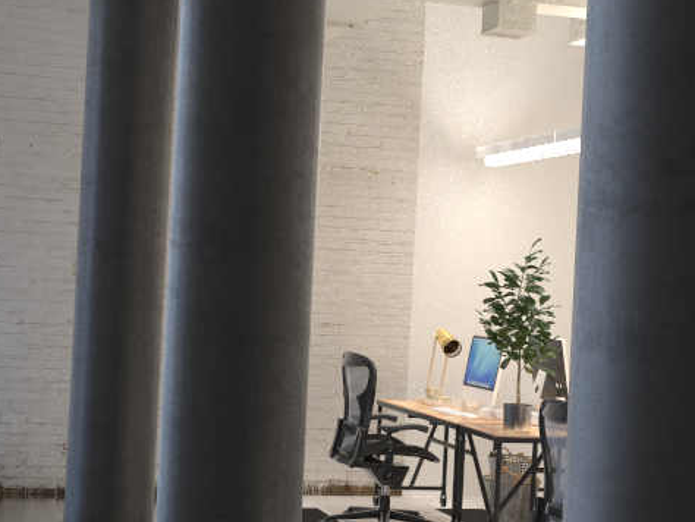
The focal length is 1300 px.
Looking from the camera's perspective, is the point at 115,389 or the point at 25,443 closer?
the point at 115,389

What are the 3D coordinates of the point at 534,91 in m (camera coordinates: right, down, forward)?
(1.38, -1.25, 9.77)

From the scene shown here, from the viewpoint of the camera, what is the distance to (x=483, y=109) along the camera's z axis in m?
9.64

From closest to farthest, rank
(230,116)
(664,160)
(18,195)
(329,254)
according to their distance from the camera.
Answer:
(664,160) < (230,116) < (18,195) < (329,254)

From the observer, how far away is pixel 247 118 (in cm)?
446

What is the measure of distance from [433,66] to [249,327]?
17.7 feet

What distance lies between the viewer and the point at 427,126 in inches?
374

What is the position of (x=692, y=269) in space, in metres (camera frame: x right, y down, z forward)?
(0.41, 0.01, 1.57)

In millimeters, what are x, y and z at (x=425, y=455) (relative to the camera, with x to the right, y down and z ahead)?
(463, 1156, 7780)

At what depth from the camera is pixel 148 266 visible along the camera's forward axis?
7474mm

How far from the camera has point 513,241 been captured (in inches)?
382

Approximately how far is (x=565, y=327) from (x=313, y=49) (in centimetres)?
567

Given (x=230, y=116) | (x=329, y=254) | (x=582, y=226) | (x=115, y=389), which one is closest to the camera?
(x=582, y=226)

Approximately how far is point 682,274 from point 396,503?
7.70 m

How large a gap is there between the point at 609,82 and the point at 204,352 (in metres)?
2.94

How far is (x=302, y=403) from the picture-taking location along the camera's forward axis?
462 centimetres

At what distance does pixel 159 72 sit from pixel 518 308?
245cm

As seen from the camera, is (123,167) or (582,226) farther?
(123,167)

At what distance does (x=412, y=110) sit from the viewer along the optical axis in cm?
947

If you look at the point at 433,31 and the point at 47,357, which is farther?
the point at 433,31

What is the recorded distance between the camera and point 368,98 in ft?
30.7

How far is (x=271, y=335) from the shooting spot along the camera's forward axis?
14.7 feet

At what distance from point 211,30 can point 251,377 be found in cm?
121
